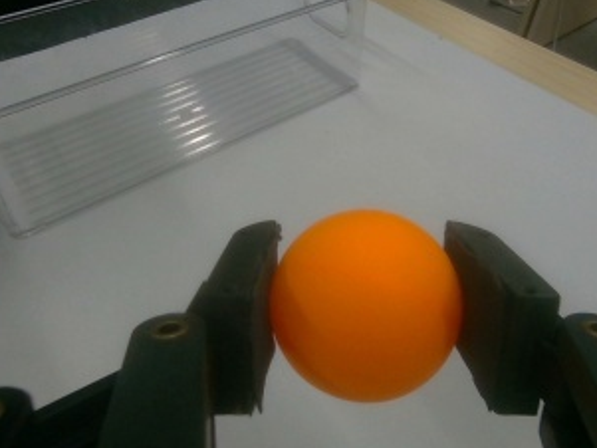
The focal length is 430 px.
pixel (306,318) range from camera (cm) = 7.8
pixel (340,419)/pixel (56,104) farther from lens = pixel (56,104)
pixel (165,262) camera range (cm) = 23.4
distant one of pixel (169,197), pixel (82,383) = pixel (169,197)
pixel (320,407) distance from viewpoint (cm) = 18.3
